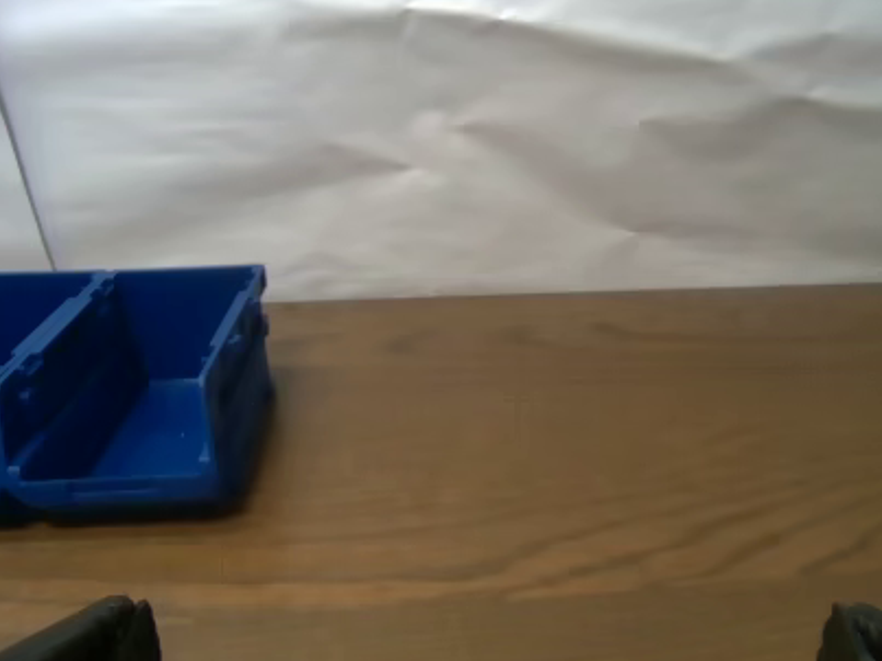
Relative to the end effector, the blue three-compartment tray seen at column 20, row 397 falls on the left.
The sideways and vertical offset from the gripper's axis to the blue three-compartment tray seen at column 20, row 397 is 23.1 cm to the left and 9.2 cm down.
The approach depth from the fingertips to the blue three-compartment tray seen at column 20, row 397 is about 22.0 cm.
